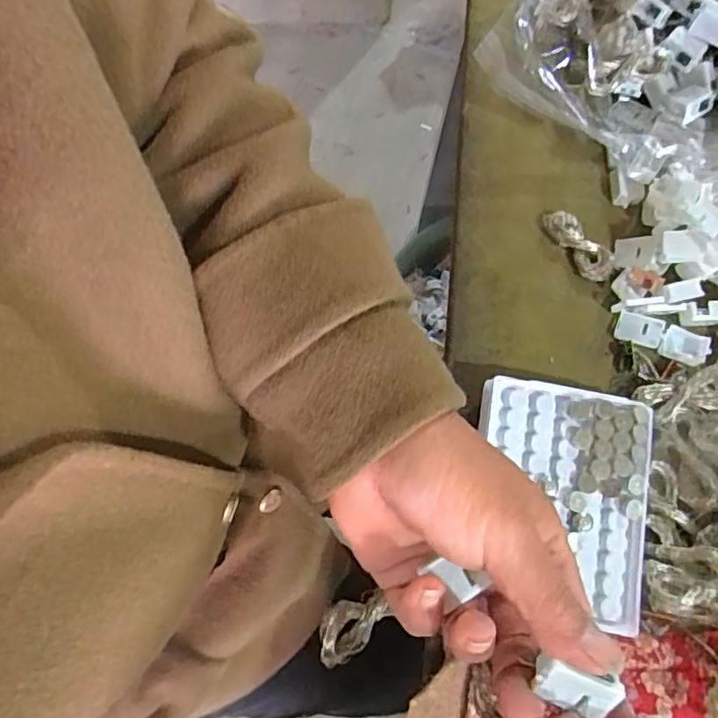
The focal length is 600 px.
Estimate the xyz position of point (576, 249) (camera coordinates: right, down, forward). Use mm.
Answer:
(142, -72, 391)

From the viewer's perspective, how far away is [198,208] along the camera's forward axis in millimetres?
253

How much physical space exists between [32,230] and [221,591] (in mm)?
261

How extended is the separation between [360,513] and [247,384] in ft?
0.23

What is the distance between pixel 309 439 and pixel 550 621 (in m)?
0.11

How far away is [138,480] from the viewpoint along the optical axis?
223mm

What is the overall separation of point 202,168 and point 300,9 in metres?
1.17

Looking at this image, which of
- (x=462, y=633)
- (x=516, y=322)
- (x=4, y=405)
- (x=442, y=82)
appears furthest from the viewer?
(x=442, y=82)

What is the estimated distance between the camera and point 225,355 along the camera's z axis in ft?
0.80

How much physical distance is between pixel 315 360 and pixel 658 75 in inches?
13.08

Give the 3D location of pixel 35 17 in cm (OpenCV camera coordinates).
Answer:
(-8.1, -8.5, 14.9)

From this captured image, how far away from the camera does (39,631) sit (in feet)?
0.61

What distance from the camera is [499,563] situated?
8.12 inches

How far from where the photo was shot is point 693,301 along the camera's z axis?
0.38 m

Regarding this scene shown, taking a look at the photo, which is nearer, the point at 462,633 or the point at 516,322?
the point at 462,633

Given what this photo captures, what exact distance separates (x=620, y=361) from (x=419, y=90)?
1058 millimetres

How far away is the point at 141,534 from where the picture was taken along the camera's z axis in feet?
0.72

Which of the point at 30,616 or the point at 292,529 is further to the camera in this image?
the point at 292,529

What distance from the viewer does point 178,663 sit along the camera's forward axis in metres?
0.35

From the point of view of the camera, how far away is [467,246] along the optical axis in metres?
0.40

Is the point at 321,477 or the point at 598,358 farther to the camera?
the point at 598,358

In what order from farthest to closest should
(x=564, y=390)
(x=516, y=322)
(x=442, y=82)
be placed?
(x=442, y=82), (x=516, y=322), (x=564, y=390)

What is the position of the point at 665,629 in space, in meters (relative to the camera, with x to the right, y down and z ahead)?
(0.168, 0.148, 0.327)
